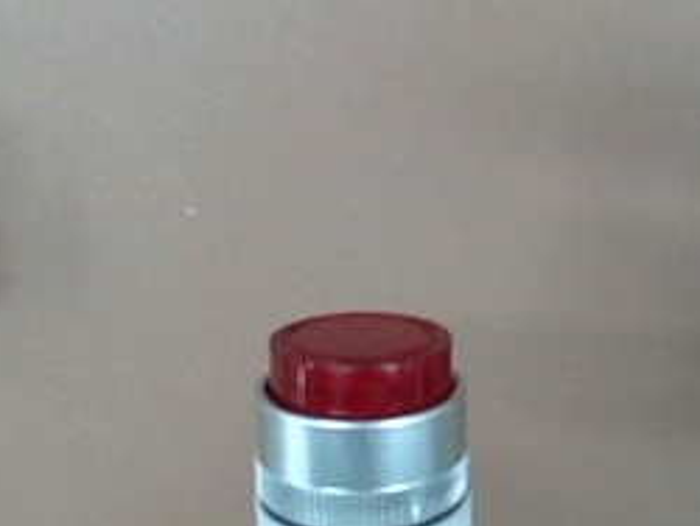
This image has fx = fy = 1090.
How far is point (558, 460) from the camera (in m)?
0.392
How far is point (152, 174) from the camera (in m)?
0.364
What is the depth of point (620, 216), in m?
0.370
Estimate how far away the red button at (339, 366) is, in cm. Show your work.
True size ≈ 2.2 cm
Edges: (270, 366), (452, 366)
Size in the image = 452 - 270 = 182 px
Depth = focal length * true size / size in the image = 1090 * 2.2 / 182 = 13.2 cm
